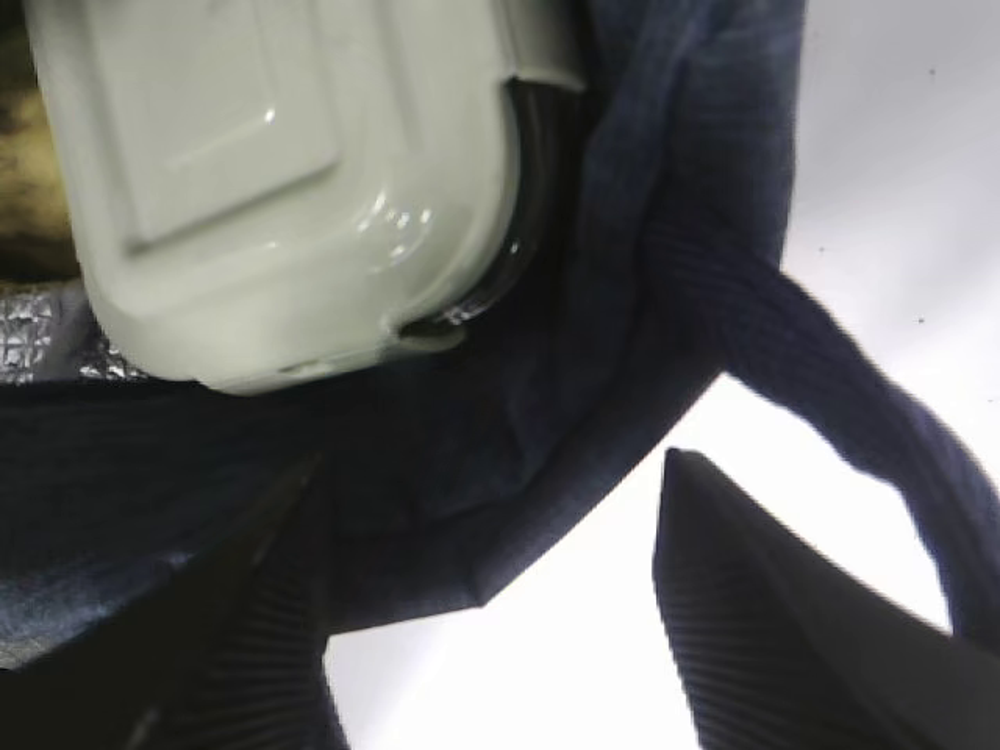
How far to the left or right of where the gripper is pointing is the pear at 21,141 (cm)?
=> left 10.0 cm
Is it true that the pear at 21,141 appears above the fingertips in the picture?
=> yes
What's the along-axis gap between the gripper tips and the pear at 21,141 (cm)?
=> approximately 7.2 cm
